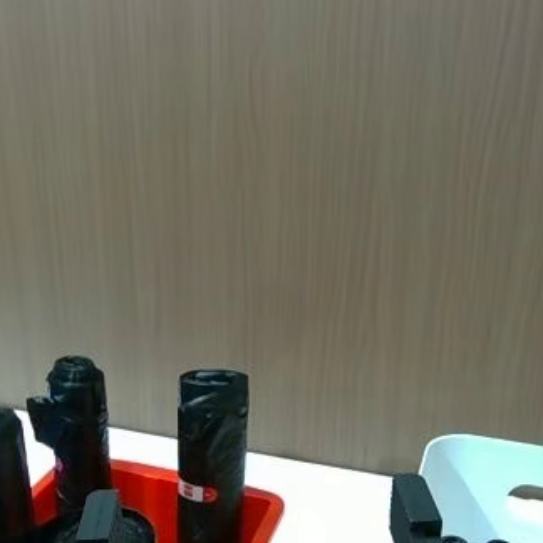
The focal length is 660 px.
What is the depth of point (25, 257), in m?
0.669
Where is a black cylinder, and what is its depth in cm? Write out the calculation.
Pixel: (213, 408)
Edges: (178, 491), (242, 491)
Size in pixels = 242 - 178 = 64 px
Actual size ≈ 4.2 cm
Distance = focal length × actual size / size in pixels = 660 × 4.2 / 64 = 43.3 cm
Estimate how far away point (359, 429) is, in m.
0.613
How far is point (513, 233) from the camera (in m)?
0.519
